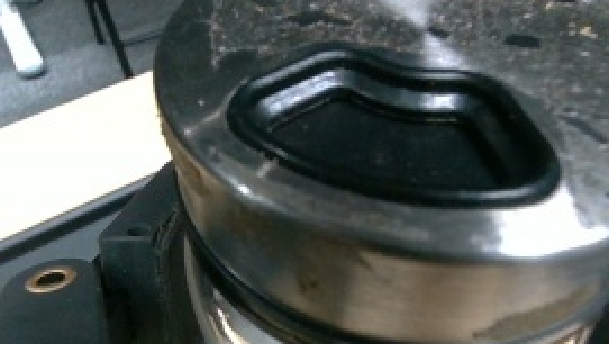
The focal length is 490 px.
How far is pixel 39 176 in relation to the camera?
24.8 centimetres

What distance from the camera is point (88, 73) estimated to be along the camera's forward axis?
1.531 metres

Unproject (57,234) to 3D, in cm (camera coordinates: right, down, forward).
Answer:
(-10.9, 2.8, 22.1)

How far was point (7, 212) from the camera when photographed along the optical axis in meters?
0.230

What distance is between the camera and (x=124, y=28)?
1.646 m

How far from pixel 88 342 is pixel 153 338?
0.019 meters

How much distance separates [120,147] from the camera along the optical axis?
0.265m

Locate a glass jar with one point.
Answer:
(421, 136)

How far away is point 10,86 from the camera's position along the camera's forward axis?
4.864 ft

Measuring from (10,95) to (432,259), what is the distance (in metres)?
1.656

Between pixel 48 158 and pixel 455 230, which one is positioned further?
pixel 48 158

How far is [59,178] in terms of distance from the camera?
0.247 metres

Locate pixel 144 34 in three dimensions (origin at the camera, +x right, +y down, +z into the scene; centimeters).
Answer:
(-50.9, -44.0, 160.8)

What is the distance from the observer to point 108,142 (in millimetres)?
268

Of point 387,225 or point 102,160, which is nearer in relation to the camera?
point 387,225

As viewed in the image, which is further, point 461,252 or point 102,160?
point 102,160

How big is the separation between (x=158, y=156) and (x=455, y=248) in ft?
0.754

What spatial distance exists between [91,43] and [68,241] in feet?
5.338
